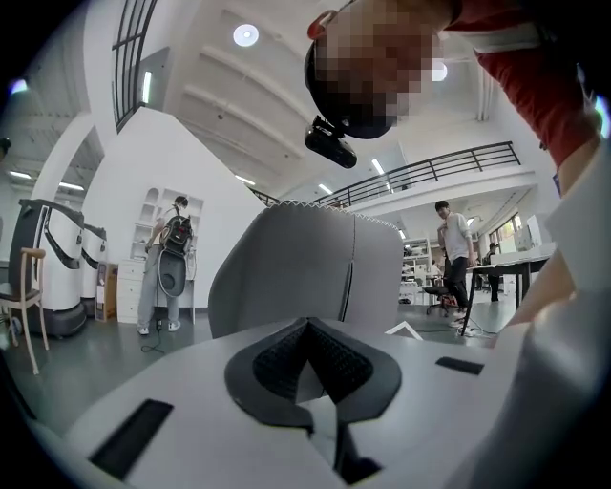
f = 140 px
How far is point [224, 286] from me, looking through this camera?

18.3 centimetres

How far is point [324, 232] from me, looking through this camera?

19.9 centimetres

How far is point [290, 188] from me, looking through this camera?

683.5 centimetres

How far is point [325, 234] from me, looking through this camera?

19.9 centimetres

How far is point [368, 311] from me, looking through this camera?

22.8 centimetres

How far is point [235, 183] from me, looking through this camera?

273.4 centimetres

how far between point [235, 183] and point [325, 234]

321.4 centimetres

